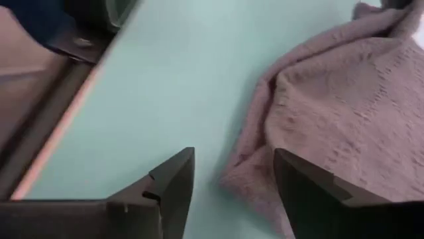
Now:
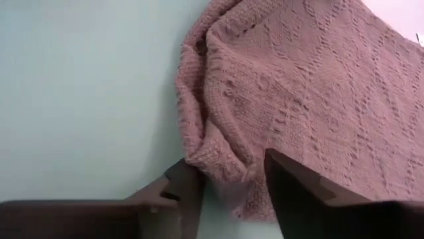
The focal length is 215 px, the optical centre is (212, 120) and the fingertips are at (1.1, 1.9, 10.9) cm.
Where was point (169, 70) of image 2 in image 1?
[242, 99]
